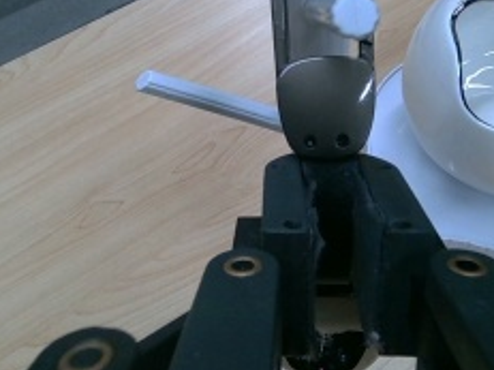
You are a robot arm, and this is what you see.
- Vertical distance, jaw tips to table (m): 0.163
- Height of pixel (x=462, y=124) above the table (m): 0.083
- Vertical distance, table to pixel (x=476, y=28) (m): 0.070
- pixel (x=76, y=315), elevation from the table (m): 0.000
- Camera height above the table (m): 0.260
